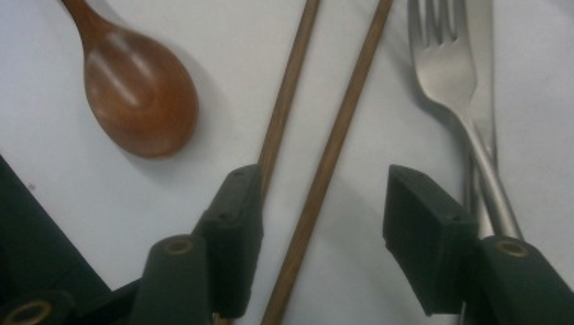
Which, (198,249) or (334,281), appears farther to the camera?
(334,281)

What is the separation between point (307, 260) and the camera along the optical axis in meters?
0.13

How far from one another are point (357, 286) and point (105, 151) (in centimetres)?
12.2

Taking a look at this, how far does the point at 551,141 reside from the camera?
0.13 meters

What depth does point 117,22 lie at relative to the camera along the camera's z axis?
0.16 metres

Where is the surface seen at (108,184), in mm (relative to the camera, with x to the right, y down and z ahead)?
(-77, 10, 144)

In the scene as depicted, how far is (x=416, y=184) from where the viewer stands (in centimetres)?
8.5

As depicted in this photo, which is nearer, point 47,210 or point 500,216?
point 500,216

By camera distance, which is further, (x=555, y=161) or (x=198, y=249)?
(x=555, y=161)

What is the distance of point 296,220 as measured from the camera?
5.28 inches

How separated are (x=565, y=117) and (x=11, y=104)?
0.795ft

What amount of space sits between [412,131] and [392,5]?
0.190 ft

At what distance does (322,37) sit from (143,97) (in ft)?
0.26

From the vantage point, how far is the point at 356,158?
0.14 m

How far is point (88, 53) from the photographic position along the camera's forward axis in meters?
0.14

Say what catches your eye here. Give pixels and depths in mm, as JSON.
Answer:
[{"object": "steel knife", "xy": [483, 46], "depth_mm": 133}]

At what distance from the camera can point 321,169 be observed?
0.14 m

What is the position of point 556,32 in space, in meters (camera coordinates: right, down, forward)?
(0.113, -0.055, 0.136)
